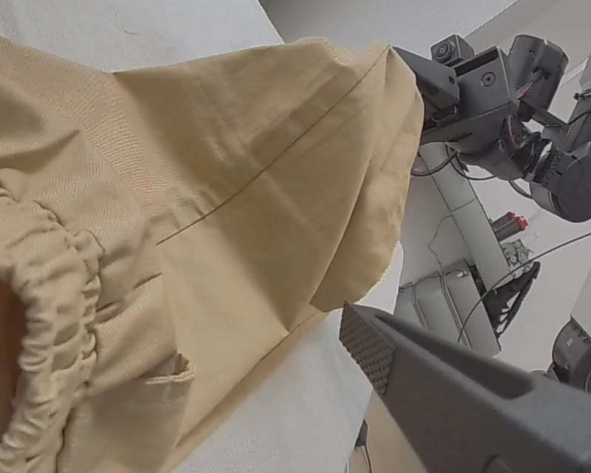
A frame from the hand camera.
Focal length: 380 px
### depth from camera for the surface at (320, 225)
Roughly 208 mm.

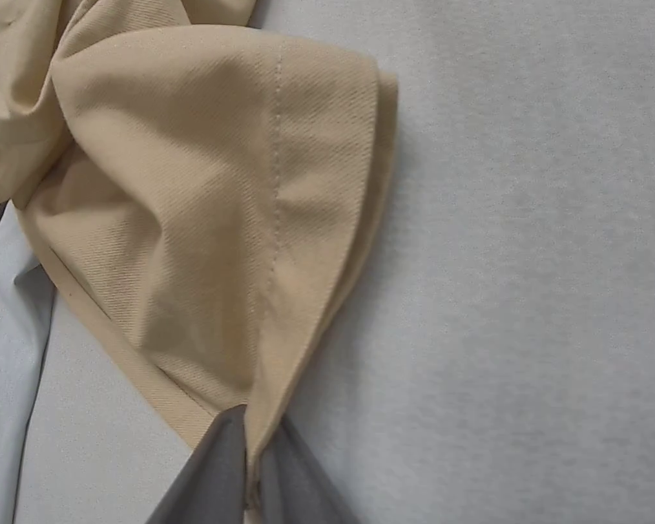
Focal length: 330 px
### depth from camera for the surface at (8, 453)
Roughly 134 mm.

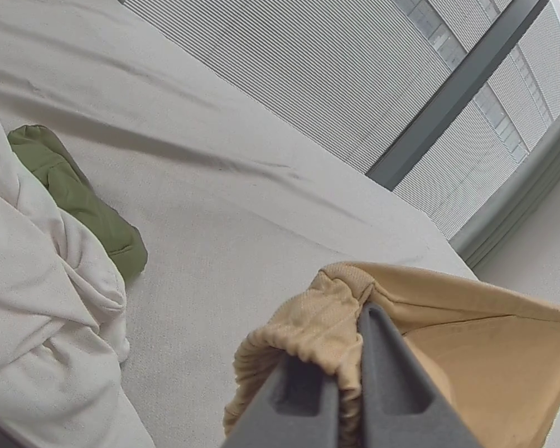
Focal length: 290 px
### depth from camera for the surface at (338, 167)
Roughly 1020 mm.

